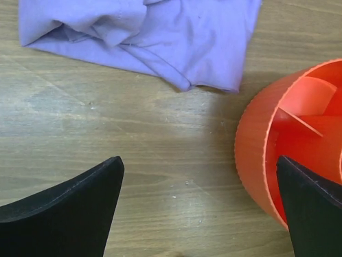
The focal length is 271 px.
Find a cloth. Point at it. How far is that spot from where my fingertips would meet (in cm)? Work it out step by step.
Where the fingertips would meet: pixel (198, 163), depth ≈ 14.9 cm
Cloth: pixel (139, 16), depth ≈ 19.7 cm
Ahead = object depth - fingertip depth = 19.7 - 14.9 = 4.8 cm
Right of the fingertips ≈ -4.6 cm
Down from the fingertips ≈ -10.1 cm
Total distance = √(ahead² + right² + down²) = √(4.8² + (-4.6)² + (-10.1)²) = 12.1 cm
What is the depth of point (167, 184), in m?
0.263
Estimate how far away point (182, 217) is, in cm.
27.0
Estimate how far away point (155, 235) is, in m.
0.264
